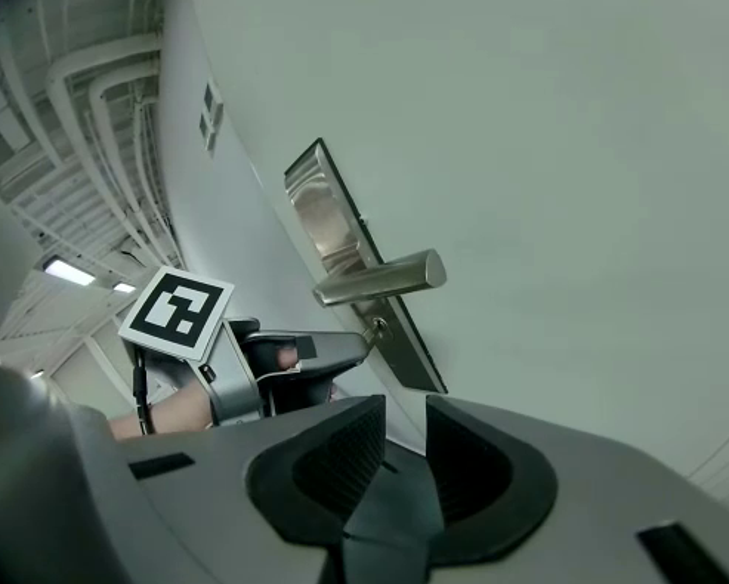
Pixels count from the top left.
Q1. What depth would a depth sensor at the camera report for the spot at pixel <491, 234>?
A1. 6 inches

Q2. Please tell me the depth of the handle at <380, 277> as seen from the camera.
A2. 6 inches

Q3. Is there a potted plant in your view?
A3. No, there is no potted plant in view.

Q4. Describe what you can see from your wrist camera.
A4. A pale door with a metal lever and a long metal backplate fills much of the view, tilted at an angle. On the left, a person's hand is in a grey gripper device with a black-and-white square marker, reaching toward the keyhole below the lever. Behind it are a pale wall with switches and a high ceiling with pipes and lights, and my own black jaws are at the bottom.

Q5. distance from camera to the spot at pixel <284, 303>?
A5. 29 inches

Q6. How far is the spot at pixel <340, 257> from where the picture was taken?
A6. 9 inches

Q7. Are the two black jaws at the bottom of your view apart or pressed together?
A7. The two black jaws are apart, with a gap between them.

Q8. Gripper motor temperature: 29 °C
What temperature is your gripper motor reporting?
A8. 29 °C

